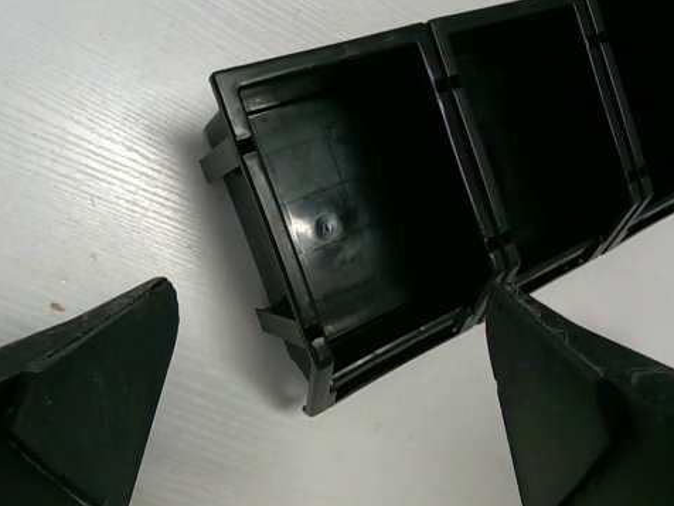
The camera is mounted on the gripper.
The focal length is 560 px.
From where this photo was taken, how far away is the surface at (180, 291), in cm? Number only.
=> 30.9
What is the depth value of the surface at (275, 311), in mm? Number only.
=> 300
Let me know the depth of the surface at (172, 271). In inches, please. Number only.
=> 12.1
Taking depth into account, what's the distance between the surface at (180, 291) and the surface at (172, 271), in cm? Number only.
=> 1.2
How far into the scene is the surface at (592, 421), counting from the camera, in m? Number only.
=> 0.083
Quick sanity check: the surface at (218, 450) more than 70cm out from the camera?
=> no
